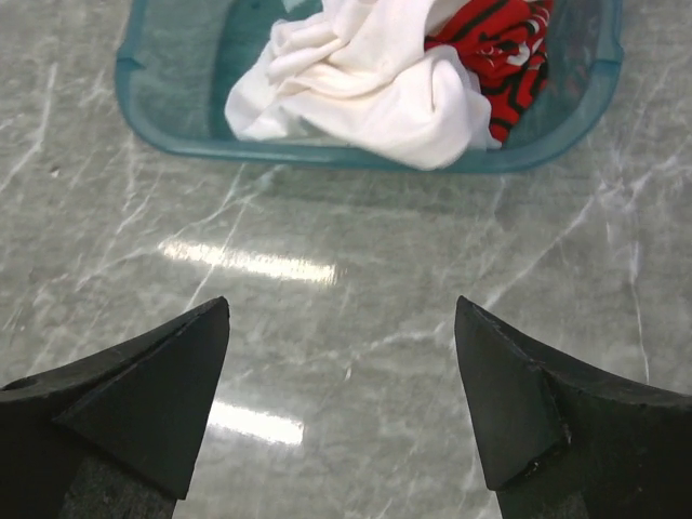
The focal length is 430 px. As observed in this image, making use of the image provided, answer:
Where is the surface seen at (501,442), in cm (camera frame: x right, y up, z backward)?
(3.6, -4.5, -10.2)

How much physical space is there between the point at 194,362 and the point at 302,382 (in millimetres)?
244

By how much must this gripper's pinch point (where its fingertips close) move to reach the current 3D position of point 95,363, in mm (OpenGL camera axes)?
(-50, -4, 60)

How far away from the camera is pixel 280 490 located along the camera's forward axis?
342 millimetres

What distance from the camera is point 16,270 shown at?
0.424m

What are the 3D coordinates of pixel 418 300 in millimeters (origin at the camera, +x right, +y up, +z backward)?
(52, -35, -345)

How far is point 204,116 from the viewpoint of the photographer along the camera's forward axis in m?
0.410

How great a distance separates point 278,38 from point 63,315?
1.076 feet

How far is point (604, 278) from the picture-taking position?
32.1cm

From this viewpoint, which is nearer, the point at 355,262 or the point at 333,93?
the point at 333,93

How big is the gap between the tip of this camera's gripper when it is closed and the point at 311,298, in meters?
0.216

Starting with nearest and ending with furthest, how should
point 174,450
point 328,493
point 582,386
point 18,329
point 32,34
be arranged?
point 582,386 < point 174,450 < point 328,493 < point 18,329 < point 32,34

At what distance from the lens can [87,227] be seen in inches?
16.39

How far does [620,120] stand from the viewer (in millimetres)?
336

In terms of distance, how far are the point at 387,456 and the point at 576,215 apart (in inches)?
9.45

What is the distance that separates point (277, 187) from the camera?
384mm

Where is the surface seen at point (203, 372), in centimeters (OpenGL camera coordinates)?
(-4.5, -3.4, -12.6)

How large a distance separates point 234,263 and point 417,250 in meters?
0.163

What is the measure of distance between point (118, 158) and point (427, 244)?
0.317 meters

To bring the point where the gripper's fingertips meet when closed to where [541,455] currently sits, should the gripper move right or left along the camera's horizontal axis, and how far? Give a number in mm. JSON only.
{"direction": "right", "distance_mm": 41}

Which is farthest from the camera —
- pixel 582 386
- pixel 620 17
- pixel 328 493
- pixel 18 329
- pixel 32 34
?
pixel 32 34

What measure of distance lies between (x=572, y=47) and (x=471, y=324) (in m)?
0.331

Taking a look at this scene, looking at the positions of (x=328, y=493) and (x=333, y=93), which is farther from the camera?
(x=328, y=493)

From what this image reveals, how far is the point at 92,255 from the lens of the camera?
410mm

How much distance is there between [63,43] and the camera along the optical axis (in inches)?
18.07

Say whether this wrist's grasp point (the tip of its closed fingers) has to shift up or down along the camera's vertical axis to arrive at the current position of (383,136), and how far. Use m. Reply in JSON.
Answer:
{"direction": "up", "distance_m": 0.093}

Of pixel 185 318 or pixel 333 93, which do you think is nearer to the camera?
pixel 185 318
